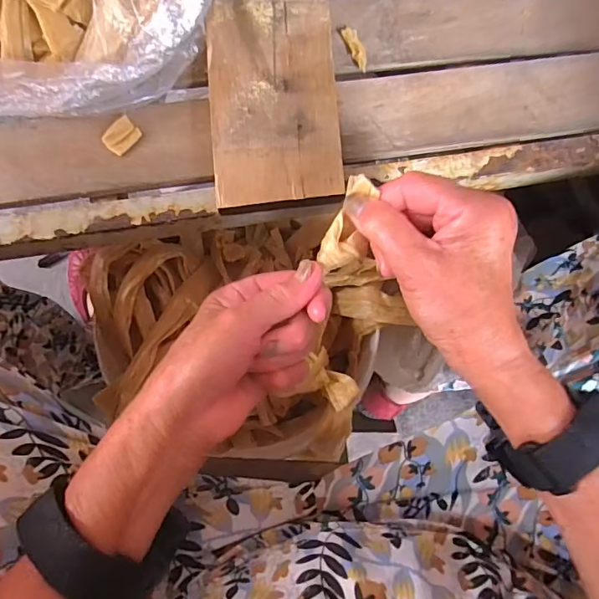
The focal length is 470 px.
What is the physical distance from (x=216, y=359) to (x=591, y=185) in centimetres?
68.4

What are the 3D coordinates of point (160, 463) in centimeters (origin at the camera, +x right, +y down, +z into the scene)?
(-6.9, 8.1, 23.3)

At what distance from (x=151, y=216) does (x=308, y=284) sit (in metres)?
0.135

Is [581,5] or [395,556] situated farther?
[581,5]

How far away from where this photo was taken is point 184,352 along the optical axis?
237 millimetres

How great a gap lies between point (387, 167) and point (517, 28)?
15.7 cm

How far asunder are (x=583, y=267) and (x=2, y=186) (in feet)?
1.432

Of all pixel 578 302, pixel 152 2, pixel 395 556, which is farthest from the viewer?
pixel 578 302

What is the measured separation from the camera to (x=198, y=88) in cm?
33.7

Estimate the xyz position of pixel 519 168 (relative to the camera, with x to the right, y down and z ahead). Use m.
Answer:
(0.161, -0.096, 0.345)

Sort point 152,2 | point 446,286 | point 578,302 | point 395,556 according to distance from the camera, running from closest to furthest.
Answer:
point 446,286 → point 395,556 → point 152,2 → point 578,302

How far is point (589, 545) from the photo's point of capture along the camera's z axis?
22.6 cm

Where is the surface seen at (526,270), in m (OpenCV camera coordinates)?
(0.214, -0.027, 0.446)

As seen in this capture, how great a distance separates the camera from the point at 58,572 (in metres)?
0.211

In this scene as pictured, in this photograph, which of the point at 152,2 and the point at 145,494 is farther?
the point at 152,2

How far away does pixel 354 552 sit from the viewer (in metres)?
0.252

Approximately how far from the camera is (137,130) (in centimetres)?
32.7

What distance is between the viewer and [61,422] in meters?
0.290

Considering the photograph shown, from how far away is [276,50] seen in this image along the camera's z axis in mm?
322

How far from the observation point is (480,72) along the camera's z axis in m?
0.350

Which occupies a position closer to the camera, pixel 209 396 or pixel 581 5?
pixel 209 396

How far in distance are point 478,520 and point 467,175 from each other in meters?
0.236

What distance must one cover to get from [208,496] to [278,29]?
318 millimetres
